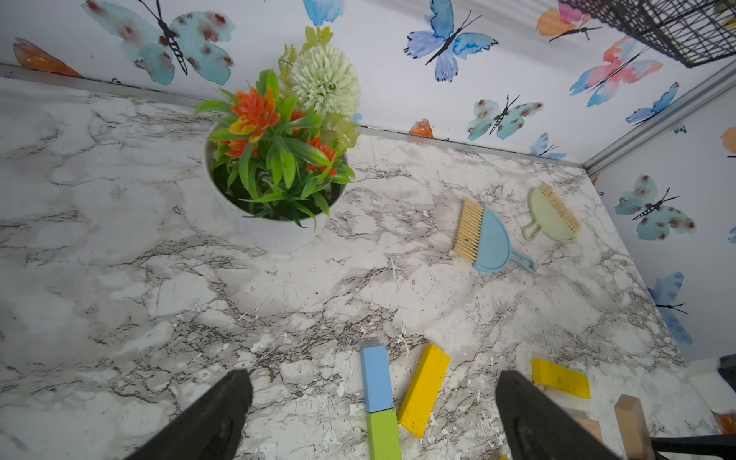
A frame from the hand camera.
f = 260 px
In the left-right direction, the yellow bar at (423, 393) is displaced from the claw by 6.0 cm to the right.
Along the gripper's pointing direction, the yellow bar at (423, 393) lies ahead of the fingertips by 12.6 cm.
Measured against the claw, the green block at (384, 446) lies right.
Measured along the approach axis, the fingertips are short of the green block at (384, 446) by 8.3 cm.
